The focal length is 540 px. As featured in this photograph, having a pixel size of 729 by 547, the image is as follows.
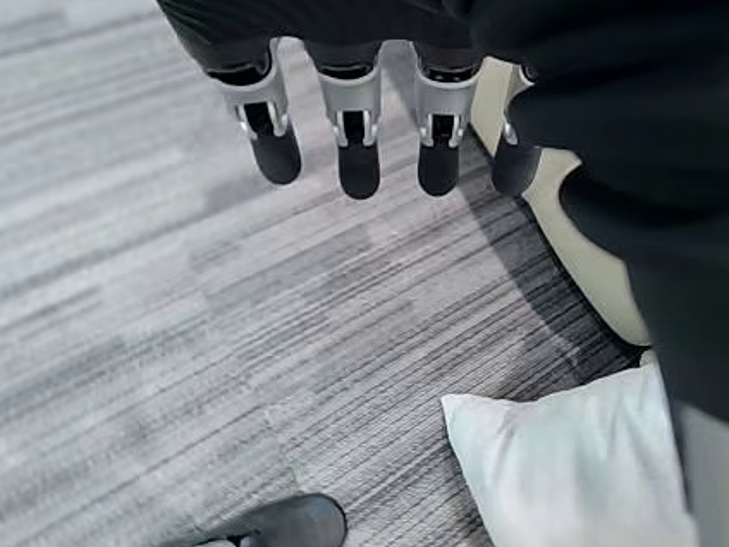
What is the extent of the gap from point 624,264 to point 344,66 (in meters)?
0.098

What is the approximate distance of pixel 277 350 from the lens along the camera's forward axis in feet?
2.087

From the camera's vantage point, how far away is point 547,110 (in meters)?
0.068

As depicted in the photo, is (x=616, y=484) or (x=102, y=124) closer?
(x=616, y=484)

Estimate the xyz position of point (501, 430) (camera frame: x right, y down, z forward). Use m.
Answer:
(0.141, 0.163, 0.540)

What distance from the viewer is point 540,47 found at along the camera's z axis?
2.48 inches

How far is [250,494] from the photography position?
1.904 ft

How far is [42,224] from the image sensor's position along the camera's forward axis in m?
0.670

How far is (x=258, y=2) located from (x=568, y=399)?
48.4 cm

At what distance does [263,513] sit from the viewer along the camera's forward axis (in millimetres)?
566

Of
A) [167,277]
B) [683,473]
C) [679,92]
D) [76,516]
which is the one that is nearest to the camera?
[679,92]

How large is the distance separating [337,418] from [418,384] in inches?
4.00

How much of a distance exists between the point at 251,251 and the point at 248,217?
4.7cm

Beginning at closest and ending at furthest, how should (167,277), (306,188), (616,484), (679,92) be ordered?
(679,92)
(616,484)
(167,277)
(306,188)

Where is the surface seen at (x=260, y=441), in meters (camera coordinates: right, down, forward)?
(-0.111, 0.182, 0.599)

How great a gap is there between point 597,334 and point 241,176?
50.7cm

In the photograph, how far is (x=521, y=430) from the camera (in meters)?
0.519

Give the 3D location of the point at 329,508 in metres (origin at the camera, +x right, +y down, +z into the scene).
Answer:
(-0.035, 0.246, 0.569)

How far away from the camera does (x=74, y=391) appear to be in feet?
1.986

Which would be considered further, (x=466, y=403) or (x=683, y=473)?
(x=466, y=403)

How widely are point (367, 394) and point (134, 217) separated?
1.146 feet

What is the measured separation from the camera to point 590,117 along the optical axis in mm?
60

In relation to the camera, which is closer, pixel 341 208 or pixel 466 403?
pixel 466 403
